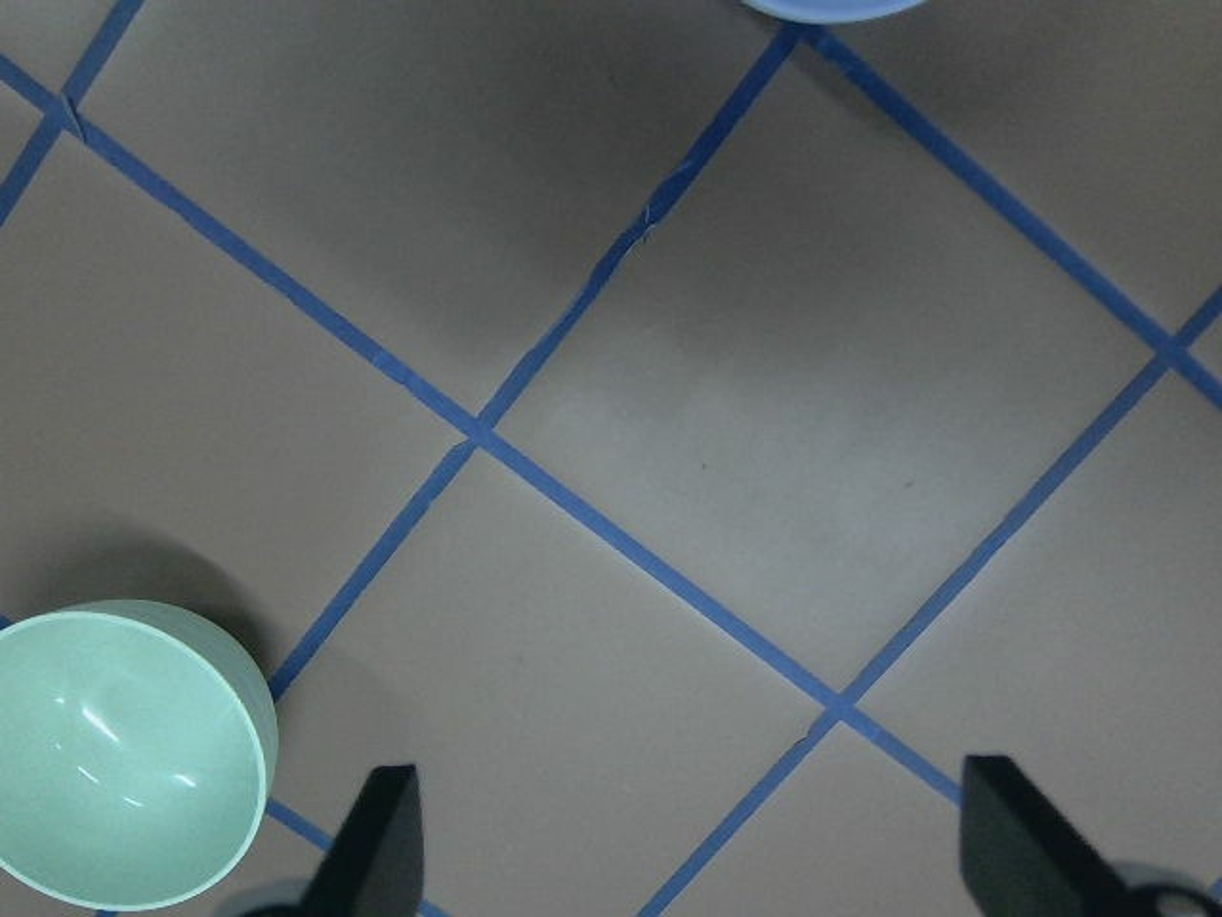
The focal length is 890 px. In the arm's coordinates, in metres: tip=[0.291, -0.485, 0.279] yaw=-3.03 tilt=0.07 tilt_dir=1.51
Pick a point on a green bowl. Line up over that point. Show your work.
Green bowl: at (138, 715)
Going straight down, the gripper lands at: (651, 475)
Gap right in the picture ≈ -0.265 m
Gap up in the picture ≈ -0.120 m
Picture right, in the arm's axes = (cos(yaw), sin(yaw)) = (cos(-3.03), sin(-3.03)) = (-0.994, -0.111)
Picture up, in the arm's axes = (-sin(yaw), cos(yaw)) = (0.111, -0.994)
Move = gap right * picture right + gap up * picture up = -0.265 * (-0.994, -0.111) + (-0.120) * (0.111, -0.994) = (0.250, 0.149) m
Target = tip + move = (0.291, -0.485) + (0.250, 0.149) = (0.541, -0.336) m
Distance to move = sqrt(0.250^2 + 0.149^2) = 0.291 m
Lined up before the move (within 0.02 m)? 0.291 >= 0.02, so no
